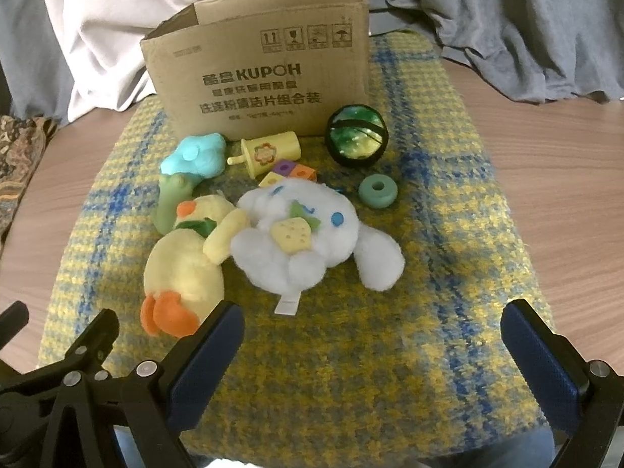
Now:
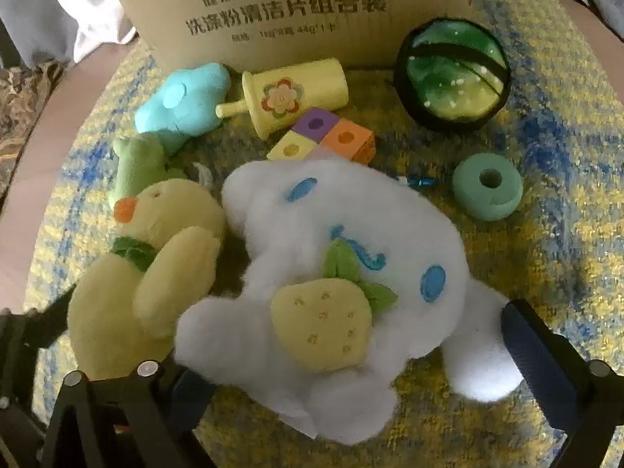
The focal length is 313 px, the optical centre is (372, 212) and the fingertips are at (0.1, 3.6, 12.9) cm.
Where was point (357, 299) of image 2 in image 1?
[304, 224]
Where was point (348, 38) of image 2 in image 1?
[299, 119]
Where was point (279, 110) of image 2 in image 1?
[264, 161]
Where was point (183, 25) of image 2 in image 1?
[198, 106]
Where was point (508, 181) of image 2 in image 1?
[388, 186]
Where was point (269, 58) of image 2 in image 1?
[251, 131]
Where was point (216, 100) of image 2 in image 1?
[222, 156]
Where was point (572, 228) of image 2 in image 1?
[432, 208]
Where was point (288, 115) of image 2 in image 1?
[269, 164]
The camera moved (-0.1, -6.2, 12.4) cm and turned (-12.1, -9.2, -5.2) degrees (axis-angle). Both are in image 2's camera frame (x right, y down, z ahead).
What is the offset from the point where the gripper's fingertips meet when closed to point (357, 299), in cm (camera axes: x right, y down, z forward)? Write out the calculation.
In image 1: (304, 224)
Lens distortion: small
With the camera's turn undone = (304, 224) rotated by (12.1, 9.2, 5.2) degrees = (357, 154)
Disparity in y = 154 - 299 = -145 px
Pixels from centre = 154 - 212 = -58 px
Depth = (focal length × move down - pixels from centre × move ahead) / disparity = (313 × (-6.2) - (-58) × 12.4) / (-145) = (-1940.6 - (-719.2)) / (-145) = -1221.4 / (-145) = 8.4 cm
Right of the camera = (x - centre x) × depth / focal length = (357 - 372) × 8.4 / 313 = -0.4 cm
Down from the camera = (y - centre y) × depth / focal length = (299 - 212) × 8.4 / 313 = 2.3 cm
From the fingertips = (right, down, depth) - fingertips = (-0.4, 2.3, 8.4) - (0.1, 3.6, 12.9) = (-0.5, -1.3, -4.5) cm
Would closing now pinch that exact spot? no
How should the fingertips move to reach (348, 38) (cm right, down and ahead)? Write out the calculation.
In image 1: (299, 119)
Lens distortion: too large to triangulate
Depth ≈ 16.6 cm
Right of the camera ≈ -1.4 cm
Down from the camera ≈ -10.4 cm
From the fingertips = (right, down, depth) - fingertips = (-1.4, -10.4, 16.6) - (0.1, 3.6, 12.9) = (-1.5, -14.0, 3.7) cm
Would closing now pinch that exact spot? no
